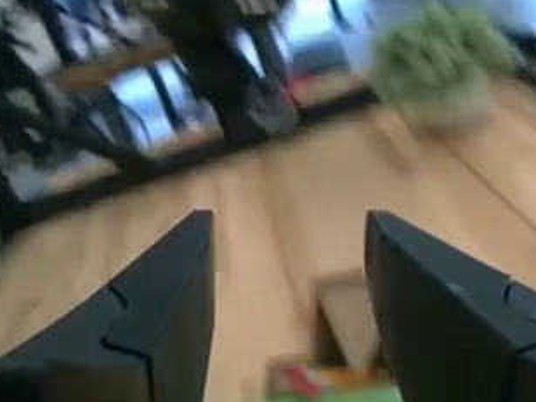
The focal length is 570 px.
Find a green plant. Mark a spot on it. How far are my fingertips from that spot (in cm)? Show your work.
Where the fingertips would meet: at (304, 233), depth ≈ 10.9 cm
Green plant: at (443, 51), depth ≈ 61.6 cm
Forward = object depth − fingertip depth = 61.6 − 10.9 = 50.7 cm
Right of the fingertips ≈ 20.1 cm
Down from the fingertips ≈ -11.3 cm
Distance = √(forward² + right² + down²) = √(50.7² + 20.1² + (-11.3)²) = 55.7 cm
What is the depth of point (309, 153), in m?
0.73
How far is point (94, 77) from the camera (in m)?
2.01
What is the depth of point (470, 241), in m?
0.47
